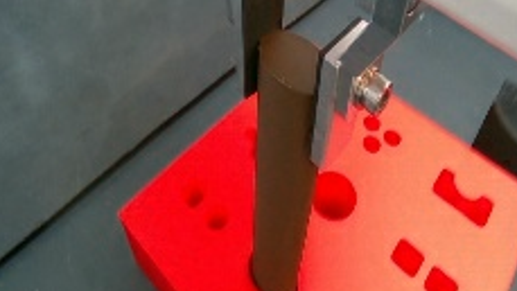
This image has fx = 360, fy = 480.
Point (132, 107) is one inch above the tabletop.
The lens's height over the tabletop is ten inches.
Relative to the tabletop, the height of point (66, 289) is zero inches.
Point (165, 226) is two inches above the tabletop.
